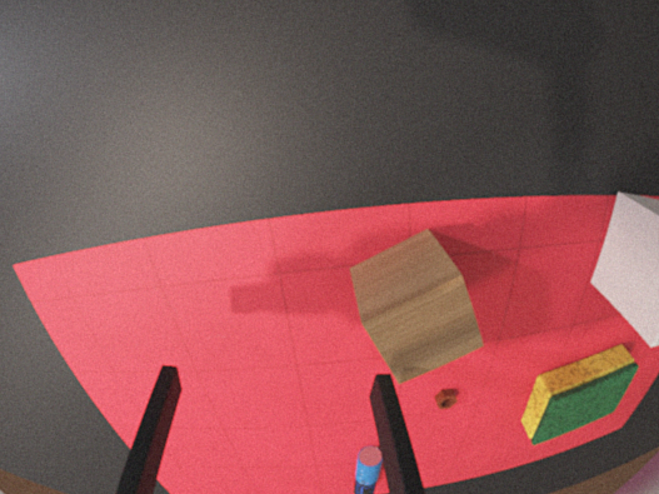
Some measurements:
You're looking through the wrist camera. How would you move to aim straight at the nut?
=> 106 millimeters to the right, 68 millimeters down
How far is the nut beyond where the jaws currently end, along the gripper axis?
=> 43 millimeters
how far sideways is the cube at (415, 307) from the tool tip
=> 49 millimeters to the right
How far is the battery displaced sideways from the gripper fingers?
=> 62 millimeters to the right
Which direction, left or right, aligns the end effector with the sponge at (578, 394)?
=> right
